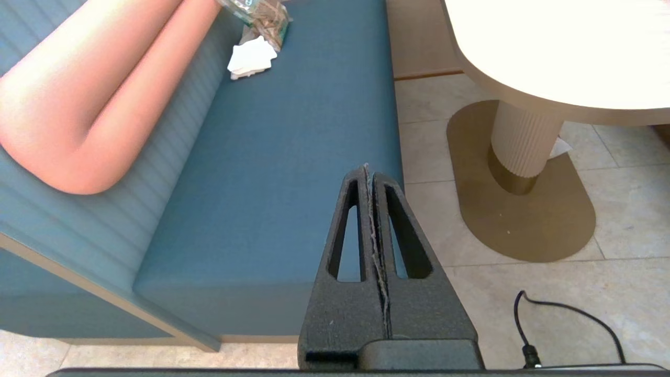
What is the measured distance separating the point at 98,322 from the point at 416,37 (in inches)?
58.46

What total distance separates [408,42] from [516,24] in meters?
1.13

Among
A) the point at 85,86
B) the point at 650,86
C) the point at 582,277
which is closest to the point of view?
the point at 650,86

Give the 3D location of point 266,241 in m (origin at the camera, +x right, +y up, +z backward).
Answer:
(-0.134, -0.093, -0.663)

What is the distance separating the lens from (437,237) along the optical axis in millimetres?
1042

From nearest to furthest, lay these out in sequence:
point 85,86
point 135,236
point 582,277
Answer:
1. point 85,86
2. point 135,236
3. point 582,277

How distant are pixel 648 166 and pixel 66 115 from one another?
4.915ft

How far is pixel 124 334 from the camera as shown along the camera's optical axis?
0.94 metres

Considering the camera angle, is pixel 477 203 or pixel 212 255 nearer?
pixel 212 255

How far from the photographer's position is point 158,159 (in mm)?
771

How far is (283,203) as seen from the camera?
0.71 metres

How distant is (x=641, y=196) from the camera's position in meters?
1.00

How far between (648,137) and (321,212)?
1.17 metres

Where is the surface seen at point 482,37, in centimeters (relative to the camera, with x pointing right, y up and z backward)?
(18.3, 19.4, -42.1)

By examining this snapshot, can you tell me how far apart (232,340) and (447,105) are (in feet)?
3.75

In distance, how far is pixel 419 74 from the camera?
5.153 ft

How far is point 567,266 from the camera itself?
924 millimetres

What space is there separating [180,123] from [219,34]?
0.36 meters

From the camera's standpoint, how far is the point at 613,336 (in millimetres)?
811

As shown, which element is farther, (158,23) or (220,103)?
(220,103)

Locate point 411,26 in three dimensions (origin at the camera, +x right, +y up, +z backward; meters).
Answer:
(0.313, 0.688, -1.403)

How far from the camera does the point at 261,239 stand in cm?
66.8

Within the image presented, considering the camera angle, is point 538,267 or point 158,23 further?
point 538,267
